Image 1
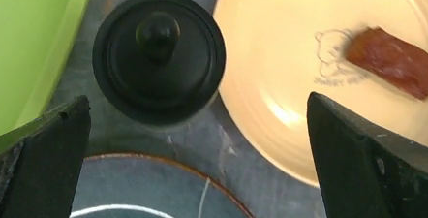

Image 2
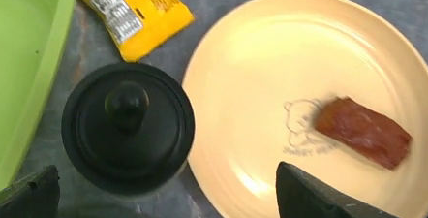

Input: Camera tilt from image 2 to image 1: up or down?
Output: down
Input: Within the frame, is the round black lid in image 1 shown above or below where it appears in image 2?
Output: above
